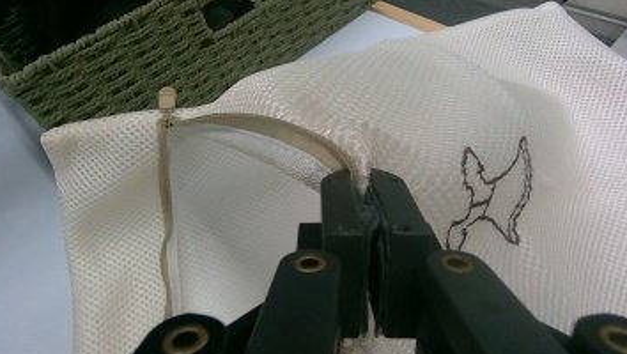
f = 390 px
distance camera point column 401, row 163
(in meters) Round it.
0.16 m

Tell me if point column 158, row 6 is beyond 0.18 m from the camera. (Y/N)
Y

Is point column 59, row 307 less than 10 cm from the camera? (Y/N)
N

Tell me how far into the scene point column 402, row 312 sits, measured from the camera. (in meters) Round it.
0.08 m

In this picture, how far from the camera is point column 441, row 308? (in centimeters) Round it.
6 cm

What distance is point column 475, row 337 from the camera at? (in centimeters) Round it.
5 cm

